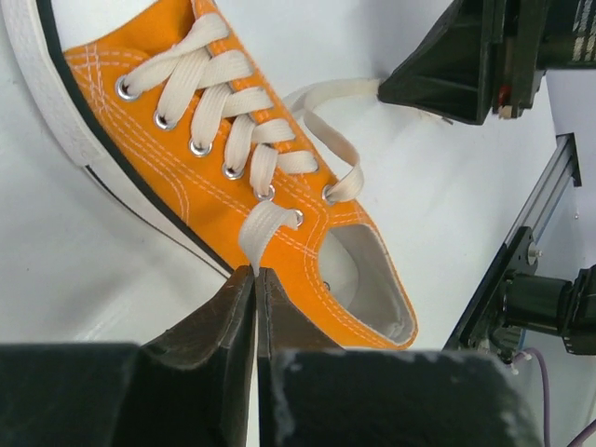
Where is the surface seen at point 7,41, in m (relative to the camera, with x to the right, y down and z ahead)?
(-0.113, -0.071, 0.149)

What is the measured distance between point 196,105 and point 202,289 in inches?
3.87

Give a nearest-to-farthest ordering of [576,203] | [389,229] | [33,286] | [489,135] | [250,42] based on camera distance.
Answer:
[33,286]
[250,42]
[389,229]
[489,135]
[576,203]

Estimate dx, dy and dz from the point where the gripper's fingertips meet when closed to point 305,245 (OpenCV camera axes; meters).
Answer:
(0.018, -0.008, 0.038)

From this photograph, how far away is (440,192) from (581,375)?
63.2 cm

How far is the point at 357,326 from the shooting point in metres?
0.209

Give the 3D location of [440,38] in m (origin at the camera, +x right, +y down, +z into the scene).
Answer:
(0.084, -0.111, 0.247)

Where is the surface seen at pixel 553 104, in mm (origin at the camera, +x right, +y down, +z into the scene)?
(365, -170, 601)

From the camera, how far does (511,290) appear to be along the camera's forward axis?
0.459 m

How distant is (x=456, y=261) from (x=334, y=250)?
0.727ft

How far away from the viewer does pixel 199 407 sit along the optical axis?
51mm

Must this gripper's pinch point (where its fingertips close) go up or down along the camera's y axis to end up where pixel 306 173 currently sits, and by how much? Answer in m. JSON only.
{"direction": "up", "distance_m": 0.040}

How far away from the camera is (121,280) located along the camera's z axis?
183 mm

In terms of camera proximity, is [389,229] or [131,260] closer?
[131,260]

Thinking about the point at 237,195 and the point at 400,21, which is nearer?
the point at 237,195

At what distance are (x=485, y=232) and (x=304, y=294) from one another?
1.086ft

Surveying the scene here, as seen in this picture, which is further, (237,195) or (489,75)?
(489,75)

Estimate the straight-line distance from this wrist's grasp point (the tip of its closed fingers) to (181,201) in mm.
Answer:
50

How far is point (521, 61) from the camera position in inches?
8.59

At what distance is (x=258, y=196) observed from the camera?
177 mm

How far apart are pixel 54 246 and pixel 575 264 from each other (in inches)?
30.52

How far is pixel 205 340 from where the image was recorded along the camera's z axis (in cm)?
7.9

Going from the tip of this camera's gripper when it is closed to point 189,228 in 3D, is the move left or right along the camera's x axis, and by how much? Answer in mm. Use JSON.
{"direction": "left", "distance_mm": 34}

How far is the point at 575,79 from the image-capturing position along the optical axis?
1.857 ft

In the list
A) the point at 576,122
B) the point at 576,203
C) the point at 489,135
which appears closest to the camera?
the point at 489,135

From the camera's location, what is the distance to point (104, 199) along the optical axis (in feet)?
0.578

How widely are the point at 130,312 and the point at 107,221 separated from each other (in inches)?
1.77
